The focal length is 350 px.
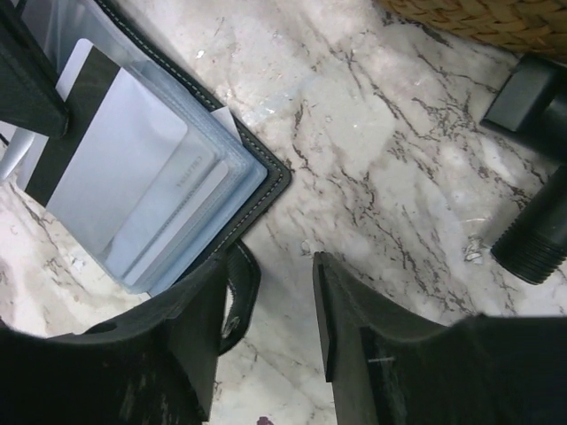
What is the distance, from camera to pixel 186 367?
89 mm

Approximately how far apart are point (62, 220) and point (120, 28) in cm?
9.5

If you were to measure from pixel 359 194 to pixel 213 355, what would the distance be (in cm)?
8.5

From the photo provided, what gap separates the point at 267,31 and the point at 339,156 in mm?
60

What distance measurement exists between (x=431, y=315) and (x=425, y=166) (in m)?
0.065

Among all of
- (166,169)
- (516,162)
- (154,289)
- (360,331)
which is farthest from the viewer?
(154,289)

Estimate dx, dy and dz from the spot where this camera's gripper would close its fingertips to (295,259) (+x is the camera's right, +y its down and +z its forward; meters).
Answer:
(0.010, 0.002, 0.014)

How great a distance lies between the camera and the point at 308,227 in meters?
0.157

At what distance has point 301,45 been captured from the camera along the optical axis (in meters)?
0.141

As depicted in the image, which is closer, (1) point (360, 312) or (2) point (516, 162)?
(1) point (360, 312)

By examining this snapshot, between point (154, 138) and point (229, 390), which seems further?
point (229, 390)

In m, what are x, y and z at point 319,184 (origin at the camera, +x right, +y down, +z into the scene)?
(0.014, -0.013, 0.152)

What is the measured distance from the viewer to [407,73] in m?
0.133

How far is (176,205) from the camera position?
0.511ft

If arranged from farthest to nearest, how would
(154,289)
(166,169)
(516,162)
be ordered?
(154,289)
(166,169)
(516,162)

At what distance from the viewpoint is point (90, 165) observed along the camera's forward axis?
0.157 meters

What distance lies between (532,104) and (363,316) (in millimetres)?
86

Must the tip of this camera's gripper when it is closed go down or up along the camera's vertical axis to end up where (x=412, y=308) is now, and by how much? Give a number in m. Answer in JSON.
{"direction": "down", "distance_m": 0.022}

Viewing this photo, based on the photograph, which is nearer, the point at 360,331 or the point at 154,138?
the point at 360,331

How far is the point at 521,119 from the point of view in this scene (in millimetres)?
109

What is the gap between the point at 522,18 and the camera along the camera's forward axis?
0.090 metres

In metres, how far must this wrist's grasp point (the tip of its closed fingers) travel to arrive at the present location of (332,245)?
0.028

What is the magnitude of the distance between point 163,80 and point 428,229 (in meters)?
0.128

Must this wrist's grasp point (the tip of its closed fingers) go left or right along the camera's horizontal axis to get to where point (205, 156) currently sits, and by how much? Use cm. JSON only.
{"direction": "left", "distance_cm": 2.8}

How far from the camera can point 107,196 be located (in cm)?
16.1

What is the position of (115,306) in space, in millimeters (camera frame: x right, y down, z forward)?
(-100, 54, 201)

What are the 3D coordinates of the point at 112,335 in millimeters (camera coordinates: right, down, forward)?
(-33, 23, 66)
